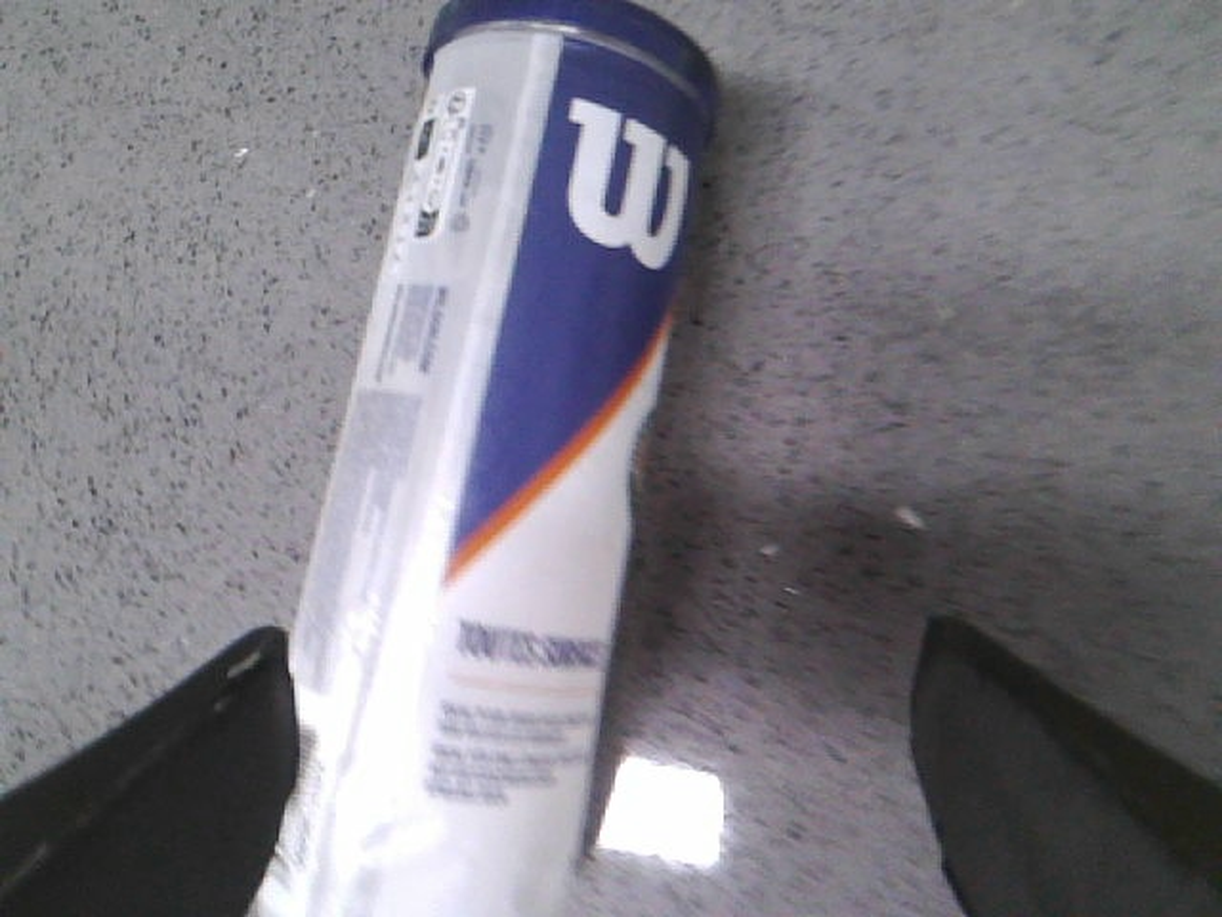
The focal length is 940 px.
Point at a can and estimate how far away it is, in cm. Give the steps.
Position in the image: (455, 625)
Opposite edges: (341, 439), (627, 491)
Size in the image = sqrt((627 - 341)^2 + (491 - 439)^2) = 291 px
True size ≈ 6.6 cm
Distance from the camera = focal length * true size / size in the image = 940 * 6.6 / 291 = 21.3 cm
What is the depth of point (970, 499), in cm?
25.6
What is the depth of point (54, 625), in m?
0.287
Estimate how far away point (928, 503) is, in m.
0.257
